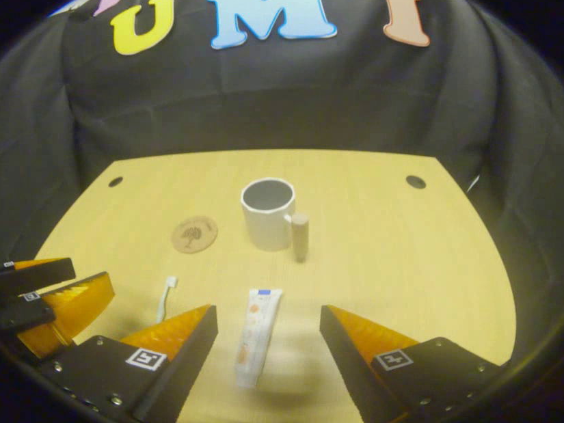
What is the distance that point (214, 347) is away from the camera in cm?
21.5

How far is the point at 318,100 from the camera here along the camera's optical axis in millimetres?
547

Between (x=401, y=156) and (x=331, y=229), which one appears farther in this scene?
(x=401, y=156)

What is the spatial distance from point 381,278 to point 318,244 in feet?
0.380

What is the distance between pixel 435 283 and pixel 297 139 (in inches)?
21.81

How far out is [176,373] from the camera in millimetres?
59

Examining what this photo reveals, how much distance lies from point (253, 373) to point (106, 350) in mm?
197

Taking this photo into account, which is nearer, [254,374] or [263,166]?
[254,374]

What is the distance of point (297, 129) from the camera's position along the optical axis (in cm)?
61.8

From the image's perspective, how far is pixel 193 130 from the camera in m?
0.655

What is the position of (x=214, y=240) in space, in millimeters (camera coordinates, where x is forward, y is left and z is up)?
(357, 111, -54)

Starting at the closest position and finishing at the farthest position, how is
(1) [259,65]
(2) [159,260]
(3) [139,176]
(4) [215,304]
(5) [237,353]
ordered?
(5) [237,353], (4) [215,304], (2) [159,260], (1) [259,65], (3) [139,176]

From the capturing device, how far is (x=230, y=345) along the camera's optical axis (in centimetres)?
21.8

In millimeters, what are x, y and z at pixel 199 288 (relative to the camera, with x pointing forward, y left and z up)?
(284, 114, -121)

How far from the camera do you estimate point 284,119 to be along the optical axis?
60.0cm

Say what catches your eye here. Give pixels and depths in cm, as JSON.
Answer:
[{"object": "white toothpaste tube", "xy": [256, 334], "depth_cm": 22.9}]

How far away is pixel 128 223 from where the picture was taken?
39.1 cm

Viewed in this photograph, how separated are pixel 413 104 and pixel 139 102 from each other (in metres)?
0.881
